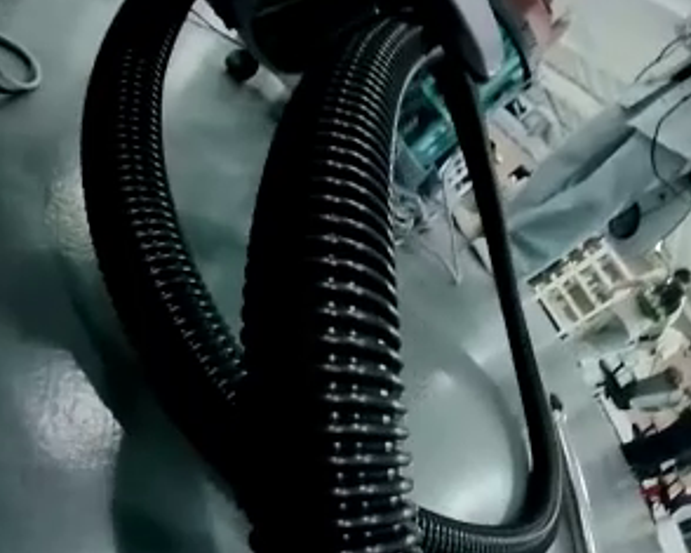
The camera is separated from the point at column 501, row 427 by 15.3 inches.
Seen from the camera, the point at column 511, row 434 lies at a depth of 15.6 inches.
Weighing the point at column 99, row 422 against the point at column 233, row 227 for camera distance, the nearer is the point at column 99, row 422.
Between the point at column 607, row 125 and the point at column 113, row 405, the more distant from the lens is the point at column 607, row 125.
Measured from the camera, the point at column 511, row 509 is 10.8 inches away.
